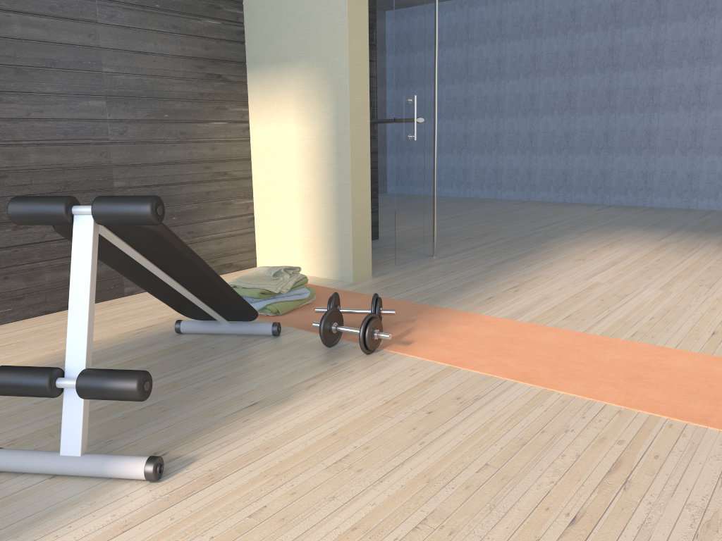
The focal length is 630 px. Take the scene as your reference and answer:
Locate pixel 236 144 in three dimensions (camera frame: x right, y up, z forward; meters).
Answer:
(-0.83, 0.85, 4.19)

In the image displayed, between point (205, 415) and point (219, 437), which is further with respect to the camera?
point (205, 415)

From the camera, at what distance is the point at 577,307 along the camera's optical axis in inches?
129

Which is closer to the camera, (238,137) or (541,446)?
(541,446)

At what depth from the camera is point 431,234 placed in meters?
4.65

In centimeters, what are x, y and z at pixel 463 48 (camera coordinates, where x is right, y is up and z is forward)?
(145, 314, 886)

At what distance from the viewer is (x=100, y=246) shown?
1.99m

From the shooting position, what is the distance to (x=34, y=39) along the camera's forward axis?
3.11 metres

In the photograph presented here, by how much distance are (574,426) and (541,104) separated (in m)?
7.10

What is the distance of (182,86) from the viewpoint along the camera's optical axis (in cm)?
381

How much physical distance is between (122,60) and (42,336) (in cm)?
158

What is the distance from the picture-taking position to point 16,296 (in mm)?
3193

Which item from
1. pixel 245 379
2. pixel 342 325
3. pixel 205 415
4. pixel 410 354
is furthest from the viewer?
pixel 342 325

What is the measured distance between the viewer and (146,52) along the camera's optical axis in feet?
11.8

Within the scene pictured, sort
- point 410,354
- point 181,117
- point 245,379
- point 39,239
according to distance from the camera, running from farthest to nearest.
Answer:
point 181,117, point 39,239, point 410,354, point 245,379

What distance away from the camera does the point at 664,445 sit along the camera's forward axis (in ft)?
5.99

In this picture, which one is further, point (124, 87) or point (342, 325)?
point (124, 87)

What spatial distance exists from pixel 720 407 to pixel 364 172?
2.41 m

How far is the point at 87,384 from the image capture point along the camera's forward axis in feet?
5.39

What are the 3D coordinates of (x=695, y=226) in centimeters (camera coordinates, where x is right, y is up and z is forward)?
(322, 42, 602)

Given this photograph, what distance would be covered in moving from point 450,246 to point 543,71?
13.9ft

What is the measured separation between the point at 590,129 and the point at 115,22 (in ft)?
20.5

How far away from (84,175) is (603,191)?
653 centimetres
